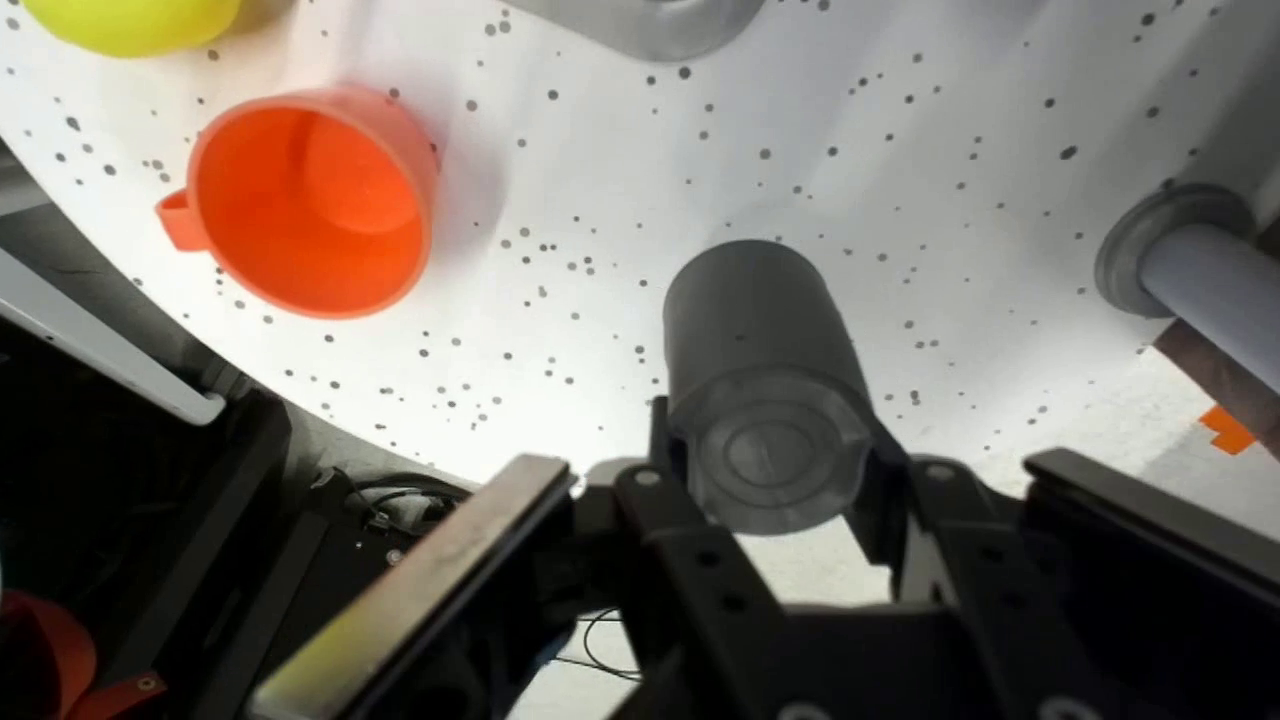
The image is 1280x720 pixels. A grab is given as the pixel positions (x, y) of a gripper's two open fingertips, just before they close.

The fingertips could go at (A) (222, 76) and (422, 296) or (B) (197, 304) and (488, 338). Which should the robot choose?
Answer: A

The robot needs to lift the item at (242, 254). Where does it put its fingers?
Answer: [[219, 71], [446, 289]]

